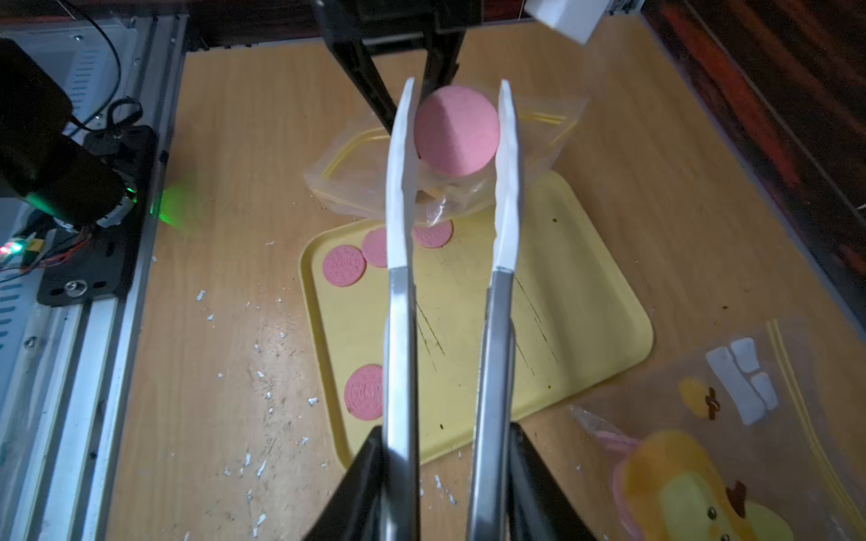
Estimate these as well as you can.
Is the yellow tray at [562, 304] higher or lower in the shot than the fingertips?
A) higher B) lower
A
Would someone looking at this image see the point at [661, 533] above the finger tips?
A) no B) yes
A
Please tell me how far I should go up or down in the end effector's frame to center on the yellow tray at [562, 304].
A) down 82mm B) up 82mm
A
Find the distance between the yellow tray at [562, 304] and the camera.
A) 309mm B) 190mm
A
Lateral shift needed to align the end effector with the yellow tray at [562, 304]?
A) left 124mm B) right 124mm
B
